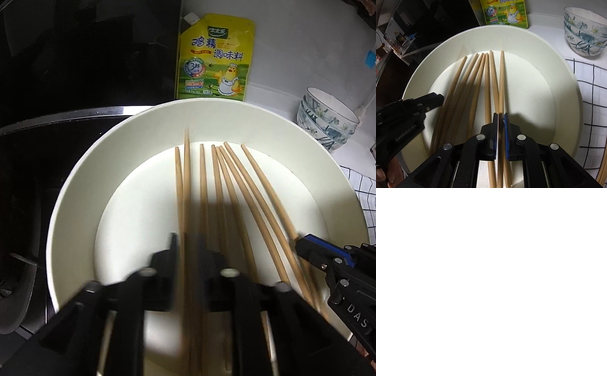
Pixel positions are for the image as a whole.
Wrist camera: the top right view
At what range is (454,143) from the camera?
0.15 metres

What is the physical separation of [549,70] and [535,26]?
0.713ft

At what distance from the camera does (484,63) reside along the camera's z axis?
7.75 inches

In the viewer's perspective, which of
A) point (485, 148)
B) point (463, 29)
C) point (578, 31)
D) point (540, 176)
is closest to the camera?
point (540, 176)

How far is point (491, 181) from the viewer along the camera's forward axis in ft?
0.35

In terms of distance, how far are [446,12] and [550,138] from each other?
38.5 centimetres

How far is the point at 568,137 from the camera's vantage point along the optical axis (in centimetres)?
7.5

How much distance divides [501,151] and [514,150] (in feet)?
0.20

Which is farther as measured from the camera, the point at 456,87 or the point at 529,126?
the point at 456,87

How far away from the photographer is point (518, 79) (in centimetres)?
16.4

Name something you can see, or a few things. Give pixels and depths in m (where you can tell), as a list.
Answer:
- checked cloth [602, 95]
- single chopstick [501, 78]: 0.169 m

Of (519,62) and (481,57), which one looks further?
(481,57)

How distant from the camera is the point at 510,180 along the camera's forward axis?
10.2 centimetres

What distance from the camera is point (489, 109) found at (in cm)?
15.6

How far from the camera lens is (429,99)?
5.10 inches

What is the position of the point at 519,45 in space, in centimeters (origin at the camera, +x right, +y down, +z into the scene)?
(4.7, -8.2, 16.0)

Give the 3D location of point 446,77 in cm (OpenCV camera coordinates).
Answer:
(-10.2, -3.6, 22.0)

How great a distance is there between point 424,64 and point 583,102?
32.4 centimetres
